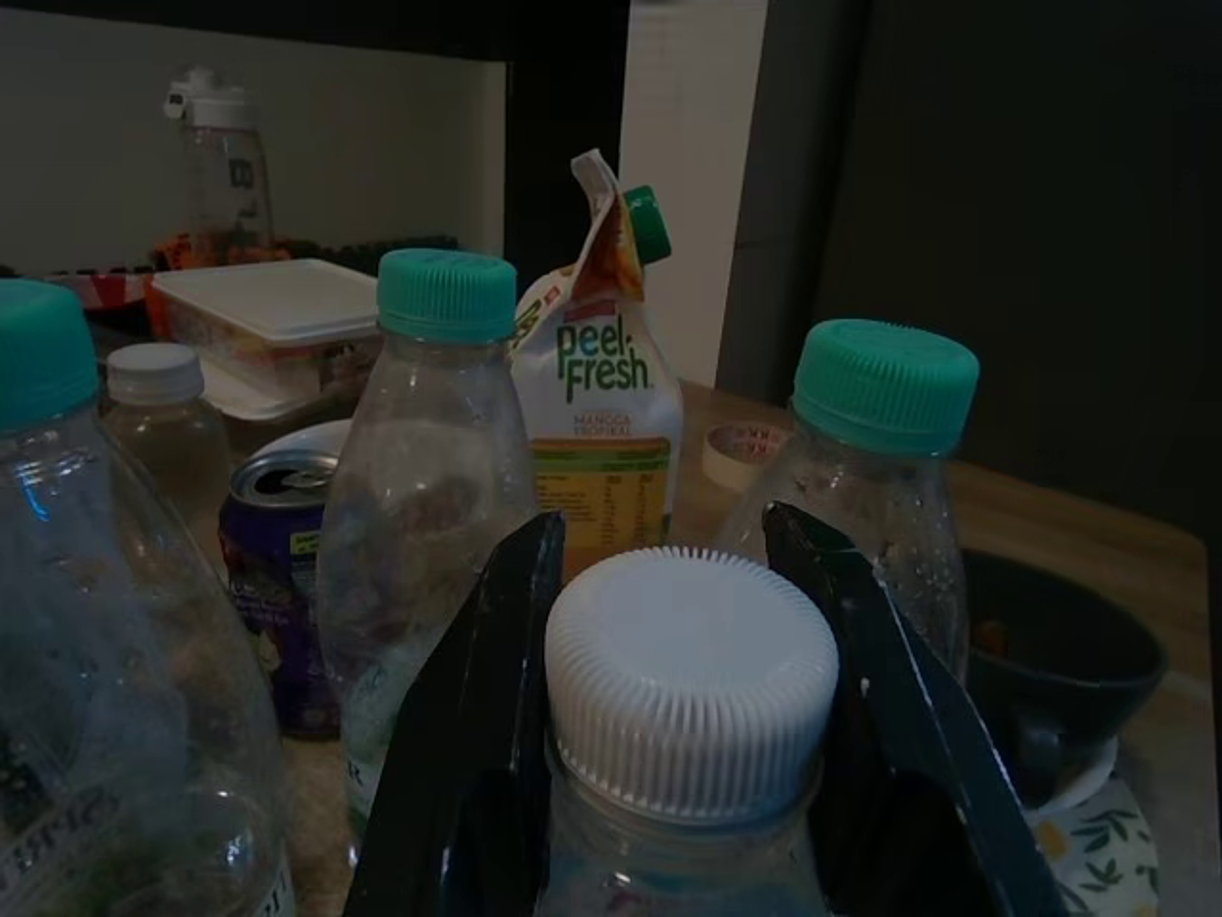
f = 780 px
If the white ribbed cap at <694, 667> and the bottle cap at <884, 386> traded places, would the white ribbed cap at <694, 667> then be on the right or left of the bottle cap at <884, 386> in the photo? Right.
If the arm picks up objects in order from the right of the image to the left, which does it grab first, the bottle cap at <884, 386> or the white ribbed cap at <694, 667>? The bottle cap.
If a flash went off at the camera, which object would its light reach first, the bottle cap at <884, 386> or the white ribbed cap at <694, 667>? The white ribbed cap.
